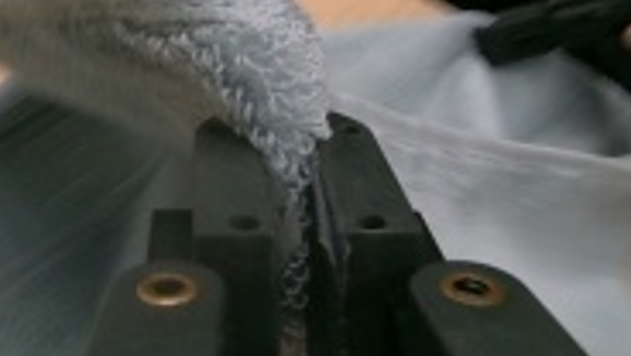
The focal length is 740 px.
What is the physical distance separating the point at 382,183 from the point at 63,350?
181mm

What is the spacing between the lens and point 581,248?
1.282ft

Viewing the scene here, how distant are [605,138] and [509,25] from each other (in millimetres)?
83

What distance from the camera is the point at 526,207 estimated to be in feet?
1.246

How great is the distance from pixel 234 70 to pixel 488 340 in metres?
0.055

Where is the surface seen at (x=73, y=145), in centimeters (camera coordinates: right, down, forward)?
(-9.2, -1.2, 27.4)

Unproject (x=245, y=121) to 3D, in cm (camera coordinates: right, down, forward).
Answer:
(-1.0, -0.8, 10.5)

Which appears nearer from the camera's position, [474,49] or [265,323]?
[265,323]

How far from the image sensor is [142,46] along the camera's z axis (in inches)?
4.52

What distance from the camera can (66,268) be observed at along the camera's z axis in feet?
0.841

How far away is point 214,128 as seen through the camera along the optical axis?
0.362 ft

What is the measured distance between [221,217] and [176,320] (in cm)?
1.7

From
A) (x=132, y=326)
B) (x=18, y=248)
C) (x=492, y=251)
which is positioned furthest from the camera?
(x=492, y=251)

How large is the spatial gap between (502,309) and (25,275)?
21.7cm

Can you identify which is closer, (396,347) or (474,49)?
(396,347)

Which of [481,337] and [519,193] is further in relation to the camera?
[519,193]

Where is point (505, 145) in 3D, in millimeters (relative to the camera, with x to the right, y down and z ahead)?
(90, -17, 377)

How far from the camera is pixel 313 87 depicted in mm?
109

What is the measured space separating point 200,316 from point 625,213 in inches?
14.91

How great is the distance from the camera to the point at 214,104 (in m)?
0.112

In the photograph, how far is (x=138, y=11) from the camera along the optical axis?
0.368 feet

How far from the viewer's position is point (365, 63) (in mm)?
403

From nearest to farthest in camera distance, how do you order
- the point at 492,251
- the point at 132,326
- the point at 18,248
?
1. the point at 132,326
2. the point at 18,248
3. the point at 492,251
